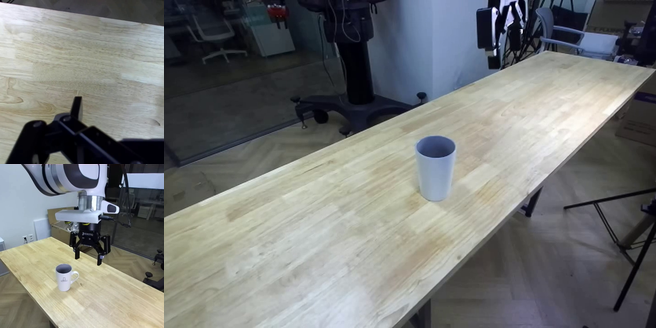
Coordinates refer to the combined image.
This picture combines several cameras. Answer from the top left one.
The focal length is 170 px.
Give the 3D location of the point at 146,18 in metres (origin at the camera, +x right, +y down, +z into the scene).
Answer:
(0.406, -0.401, 1.026)

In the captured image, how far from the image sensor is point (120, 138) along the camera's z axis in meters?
0.437

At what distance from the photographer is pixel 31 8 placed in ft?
1.425

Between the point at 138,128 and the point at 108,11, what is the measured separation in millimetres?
866

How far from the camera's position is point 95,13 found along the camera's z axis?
1.090m

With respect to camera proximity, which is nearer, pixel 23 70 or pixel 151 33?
pixel 151 33

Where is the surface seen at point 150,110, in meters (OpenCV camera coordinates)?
(0.174, 0.072, 0.409)

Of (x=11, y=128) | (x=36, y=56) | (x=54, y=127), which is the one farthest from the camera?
(x=11, y=128)

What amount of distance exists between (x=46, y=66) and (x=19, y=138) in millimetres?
363

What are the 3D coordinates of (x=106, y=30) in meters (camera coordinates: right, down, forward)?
(0.060, -0.126, 0.403)

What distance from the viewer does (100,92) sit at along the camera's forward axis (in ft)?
1.409

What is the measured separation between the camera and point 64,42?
0.430 m

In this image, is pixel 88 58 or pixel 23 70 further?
pixel 23 70

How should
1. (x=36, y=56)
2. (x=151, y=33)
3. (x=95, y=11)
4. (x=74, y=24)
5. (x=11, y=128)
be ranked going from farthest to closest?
(x=95, y=11)
(x=11, y=128)
(x=36, y=56)
(x=74, y=24)
(x=151, y=33)

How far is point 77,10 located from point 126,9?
1.050ft

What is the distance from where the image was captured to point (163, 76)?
39.1cm

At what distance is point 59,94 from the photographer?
454 mm

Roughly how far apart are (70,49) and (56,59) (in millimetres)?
47

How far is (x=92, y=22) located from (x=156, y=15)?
0.795 meters

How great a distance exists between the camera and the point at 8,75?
0.477m

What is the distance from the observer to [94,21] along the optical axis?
1.332ft

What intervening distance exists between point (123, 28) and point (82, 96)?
0.198 meters
